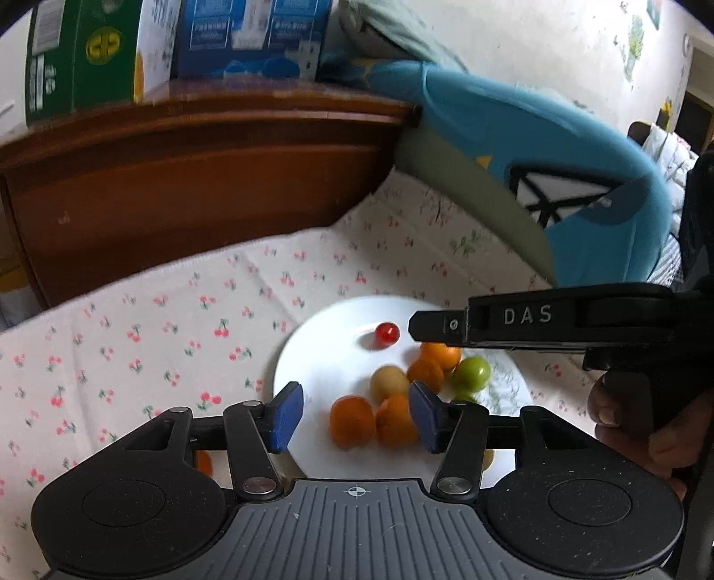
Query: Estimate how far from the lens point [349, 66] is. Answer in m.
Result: 0.441
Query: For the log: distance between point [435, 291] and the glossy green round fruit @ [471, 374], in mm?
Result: 123
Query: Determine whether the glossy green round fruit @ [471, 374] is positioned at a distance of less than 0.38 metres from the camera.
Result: Yes.
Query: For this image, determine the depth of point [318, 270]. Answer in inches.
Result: 13.5
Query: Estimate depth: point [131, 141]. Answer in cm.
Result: 22.0
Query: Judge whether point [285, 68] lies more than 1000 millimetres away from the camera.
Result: No.
